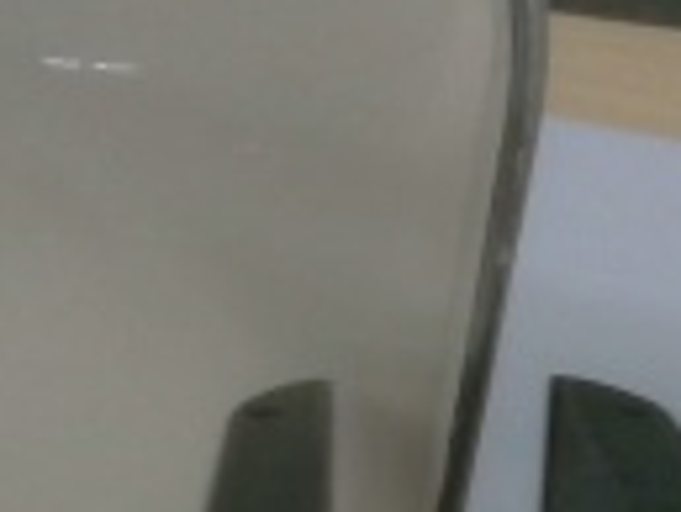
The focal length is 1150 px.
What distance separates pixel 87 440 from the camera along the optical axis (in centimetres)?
14.3

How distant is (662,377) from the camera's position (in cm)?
34.2

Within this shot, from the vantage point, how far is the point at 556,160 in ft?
1.410

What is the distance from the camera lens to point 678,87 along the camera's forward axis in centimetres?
48.1

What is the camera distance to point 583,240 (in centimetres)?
39.5

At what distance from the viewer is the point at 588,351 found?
14.09 inches

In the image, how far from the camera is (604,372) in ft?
1.149

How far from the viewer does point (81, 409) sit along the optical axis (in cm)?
14.3
